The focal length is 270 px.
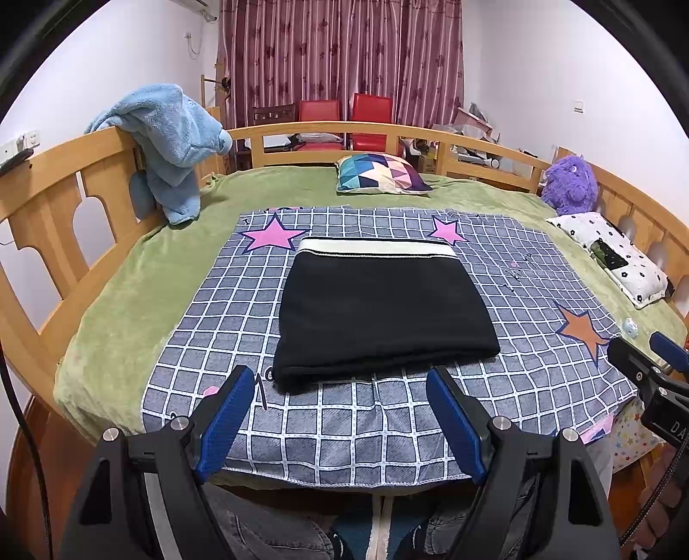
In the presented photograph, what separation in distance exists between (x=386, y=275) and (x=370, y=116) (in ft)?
7.146

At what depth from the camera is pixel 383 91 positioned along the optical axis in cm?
190.6

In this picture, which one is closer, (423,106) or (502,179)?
(502,179)

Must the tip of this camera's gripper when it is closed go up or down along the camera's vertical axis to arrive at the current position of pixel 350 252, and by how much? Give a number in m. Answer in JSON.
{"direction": "up", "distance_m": 0.119}

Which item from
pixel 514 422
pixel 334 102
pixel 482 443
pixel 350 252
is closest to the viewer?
pixel 482 443

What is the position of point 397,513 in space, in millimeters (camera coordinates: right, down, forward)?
(119, 445, 410)

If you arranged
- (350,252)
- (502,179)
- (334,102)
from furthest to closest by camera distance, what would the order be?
(334,102) → (502,179) → (350,252)

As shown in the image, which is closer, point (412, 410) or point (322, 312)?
point (412, 410)

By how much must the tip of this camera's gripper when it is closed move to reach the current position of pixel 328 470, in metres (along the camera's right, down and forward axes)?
(-0.014, 0.159, 0.126)

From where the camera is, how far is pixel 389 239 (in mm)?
510

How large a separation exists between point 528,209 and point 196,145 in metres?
1.433

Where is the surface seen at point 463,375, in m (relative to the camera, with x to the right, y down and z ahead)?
(0.176, 0.110, 0.340)

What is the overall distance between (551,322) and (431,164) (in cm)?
164.1

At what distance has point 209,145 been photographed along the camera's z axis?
2.200 feet

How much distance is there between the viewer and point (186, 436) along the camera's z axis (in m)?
0.070

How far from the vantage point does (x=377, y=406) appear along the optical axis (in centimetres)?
30.5

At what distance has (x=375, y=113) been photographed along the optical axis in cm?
192.1

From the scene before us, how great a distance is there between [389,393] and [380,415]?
3.4 centimetres

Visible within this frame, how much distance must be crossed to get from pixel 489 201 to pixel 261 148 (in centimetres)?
110.2

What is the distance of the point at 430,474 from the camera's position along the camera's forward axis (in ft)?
0.822

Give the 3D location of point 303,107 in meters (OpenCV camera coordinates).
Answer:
(-0.327, -1.701, 1.903)

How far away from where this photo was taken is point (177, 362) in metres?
0.334

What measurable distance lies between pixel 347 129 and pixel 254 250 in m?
0.853

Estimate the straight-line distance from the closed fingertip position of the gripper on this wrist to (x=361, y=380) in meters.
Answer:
0.218

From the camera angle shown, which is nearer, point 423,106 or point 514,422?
point 514,422

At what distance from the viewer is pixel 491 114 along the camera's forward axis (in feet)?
5.809

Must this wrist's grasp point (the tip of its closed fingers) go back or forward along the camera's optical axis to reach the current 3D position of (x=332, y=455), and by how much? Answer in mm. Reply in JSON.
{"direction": "forward", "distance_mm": 133}
